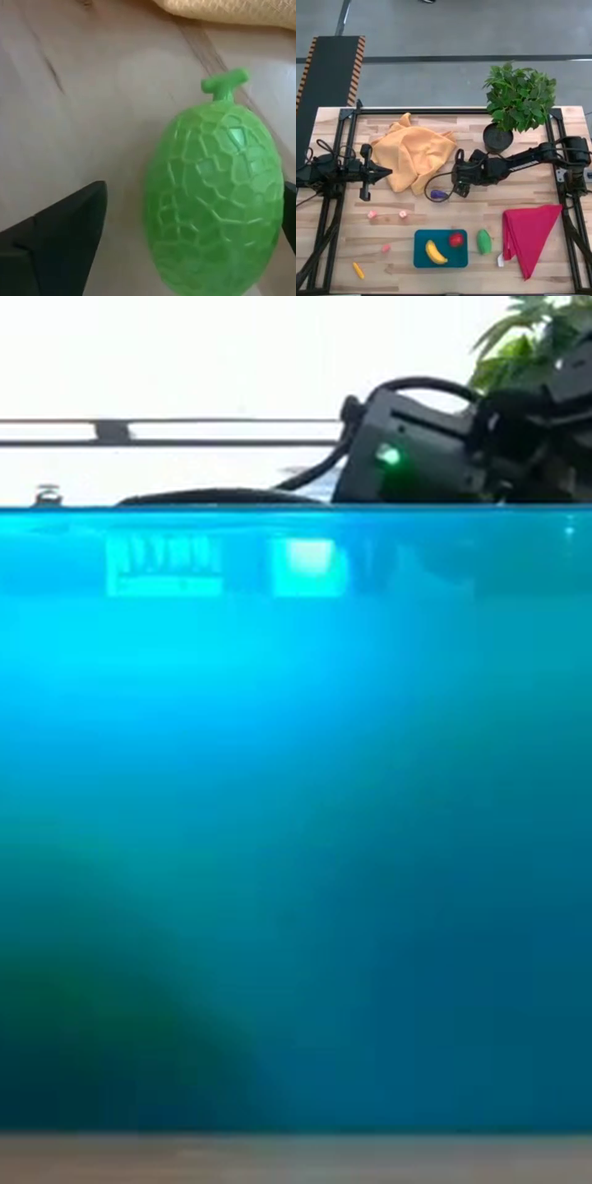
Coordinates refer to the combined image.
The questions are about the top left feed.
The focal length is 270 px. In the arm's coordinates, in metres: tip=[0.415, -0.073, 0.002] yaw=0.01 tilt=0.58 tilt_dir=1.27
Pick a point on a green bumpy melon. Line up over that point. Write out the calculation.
Green bumpy melon: pixel (214, 193)
Going straight down, the gripper lands at: (198, 192)
Gap right in the image: about -0.004 m
Gap up in the image: about -0.001 m
Image right, in the arm's axes = (cos(yaw), sin(yaw)) = (cos(0.01), sin(0.01)) = (1.000, 0.010)
Image up, in the arm's axes = (-sin(yaw), cos(yaw)) = (-0.010, 1.000)
Move = gap right * image right + gap up * image up = -0.004 * (1.000, 0.010) + (-0.001) * (-0.010, 1.000) = (-0.004, -0.001) m
New position = tip + move = (0.415, -0.073) + (-0.004, -0.001) = (0.411, -0.074) m
Length of the move = sqrt((-0.004)^2 + (-0.001)^2) = 0.004 m
Already lined up (within 0.02 m)? 0.004 < 0.02, so yes
